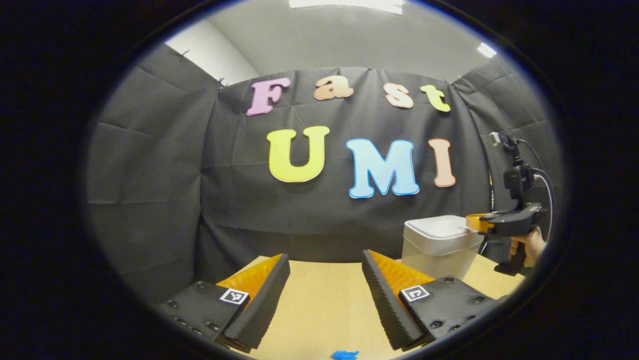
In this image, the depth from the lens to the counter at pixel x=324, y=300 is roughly 41.6 centimeters.
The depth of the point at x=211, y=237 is 82.3 centimeters.
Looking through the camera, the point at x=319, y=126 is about 83.2 centimeters away.
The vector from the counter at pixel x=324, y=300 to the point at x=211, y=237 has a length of 83.4 centimeters.
